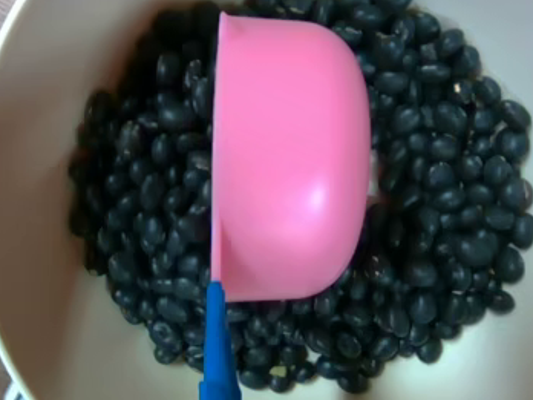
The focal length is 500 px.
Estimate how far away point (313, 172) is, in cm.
10.8
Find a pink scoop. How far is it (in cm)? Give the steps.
Position in the image: (290, 92)
Edge pixels: (213, 157), (367, 160)
Apparent span = sqrt((367 - 213)**2 + (160 - 157)**2) = 154 px
Real span ~ 3.6 cm
Depth = focal length * real span / apparent span = 500 * 3.6 / 154 = 11.7 cm
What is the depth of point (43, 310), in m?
0.139
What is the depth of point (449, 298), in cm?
15.5
